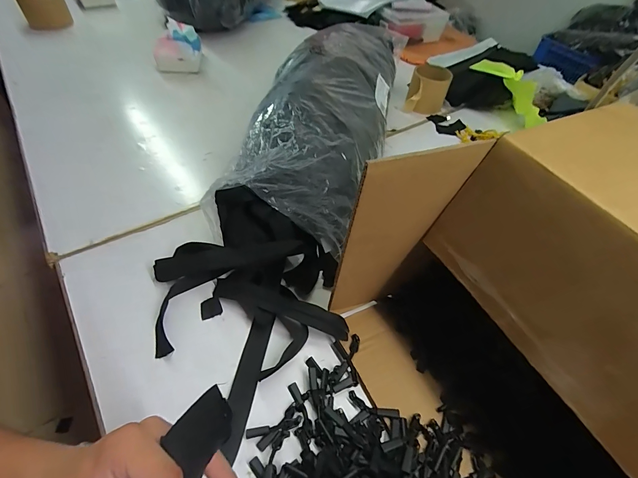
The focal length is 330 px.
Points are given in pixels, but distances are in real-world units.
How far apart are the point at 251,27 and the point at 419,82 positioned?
22.54 inches

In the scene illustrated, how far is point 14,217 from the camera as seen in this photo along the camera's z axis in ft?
4.922

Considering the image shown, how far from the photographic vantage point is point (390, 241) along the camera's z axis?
1.052 ft

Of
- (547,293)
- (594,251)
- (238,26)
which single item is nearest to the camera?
(594,251)

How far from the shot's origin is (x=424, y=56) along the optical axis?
37.19 inches

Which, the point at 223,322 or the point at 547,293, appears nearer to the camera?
the point at 547,293

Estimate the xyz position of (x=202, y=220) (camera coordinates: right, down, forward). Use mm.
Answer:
(-173, -27, 494)

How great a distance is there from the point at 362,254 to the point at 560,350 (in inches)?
6.79

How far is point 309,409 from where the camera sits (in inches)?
14.02

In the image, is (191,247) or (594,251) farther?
(191,247)

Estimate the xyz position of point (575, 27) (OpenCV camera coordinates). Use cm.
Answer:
(128.8, -106.3, 166.7)

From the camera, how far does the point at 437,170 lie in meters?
0.263

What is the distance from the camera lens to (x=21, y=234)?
1.440m

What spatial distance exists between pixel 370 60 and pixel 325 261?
43.5 centimetres

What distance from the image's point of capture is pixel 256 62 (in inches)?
42.21

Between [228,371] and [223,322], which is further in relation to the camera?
[223,322]

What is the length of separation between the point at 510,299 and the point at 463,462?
0.179 metres

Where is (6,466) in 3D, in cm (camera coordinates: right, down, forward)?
(-22.7, 16.6, 24.2)

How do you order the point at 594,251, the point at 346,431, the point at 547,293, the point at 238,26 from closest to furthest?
the point at 594,251 → the point at 547,293 → the point at 346,431 → the point at 238,26

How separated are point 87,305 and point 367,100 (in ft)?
1.691

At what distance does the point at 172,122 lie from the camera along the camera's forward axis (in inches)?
35.48

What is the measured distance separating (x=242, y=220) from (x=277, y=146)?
108 mm

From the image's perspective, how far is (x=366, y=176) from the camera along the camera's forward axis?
0.794 ft
